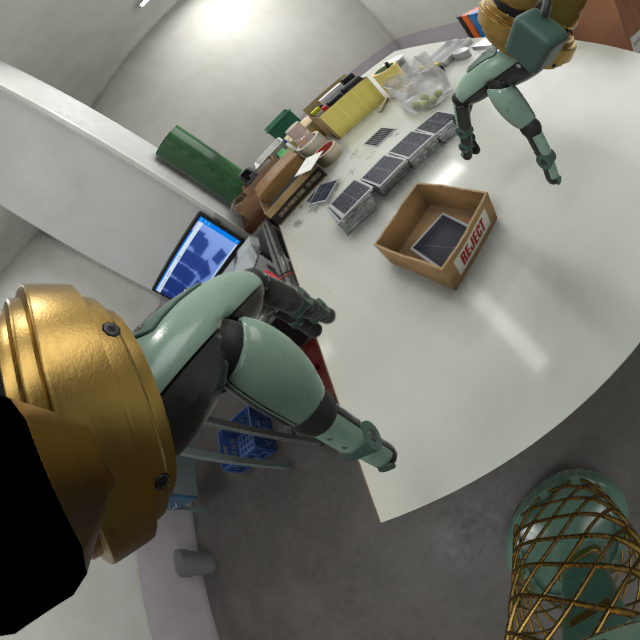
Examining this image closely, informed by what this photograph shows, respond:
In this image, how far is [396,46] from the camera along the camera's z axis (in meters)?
2.143

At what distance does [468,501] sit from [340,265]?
92.7cm

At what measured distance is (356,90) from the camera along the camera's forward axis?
26.48 inches

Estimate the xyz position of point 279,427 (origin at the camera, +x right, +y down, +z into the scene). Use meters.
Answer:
(-0.245, 0.651, 1.577)

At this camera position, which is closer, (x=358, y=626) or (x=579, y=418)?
(x=579, y=418)

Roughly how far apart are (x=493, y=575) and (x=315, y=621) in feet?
3.028

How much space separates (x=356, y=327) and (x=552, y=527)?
30.50 inches

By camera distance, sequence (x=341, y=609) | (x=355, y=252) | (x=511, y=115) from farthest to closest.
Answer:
1. (x=341, y=609)
2. (x=355, y=252)
3. (x=511, y=115)

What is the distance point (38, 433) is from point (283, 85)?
3511 mm

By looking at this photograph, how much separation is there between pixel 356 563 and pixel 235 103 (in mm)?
3893

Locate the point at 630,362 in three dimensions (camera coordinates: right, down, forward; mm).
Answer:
(1051, 144, 497)

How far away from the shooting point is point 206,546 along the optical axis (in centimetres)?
155.4

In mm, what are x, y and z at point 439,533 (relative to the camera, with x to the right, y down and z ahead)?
(442, 790, 743)

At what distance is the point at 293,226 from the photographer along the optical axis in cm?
71.4

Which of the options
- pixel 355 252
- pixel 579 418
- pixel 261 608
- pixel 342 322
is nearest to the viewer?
pixel 342 322

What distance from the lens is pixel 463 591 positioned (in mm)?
547

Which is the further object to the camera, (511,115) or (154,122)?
(154,122)

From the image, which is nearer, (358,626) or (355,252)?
(355,252)

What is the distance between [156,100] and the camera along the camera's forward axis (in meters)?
1.959

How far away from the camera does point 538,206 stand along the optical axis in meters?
0.261

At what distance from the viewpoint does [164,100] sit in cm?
199.6

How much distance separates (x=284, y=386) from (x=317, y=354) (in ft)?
2.885

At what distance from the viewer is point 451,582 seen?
1.961 ft
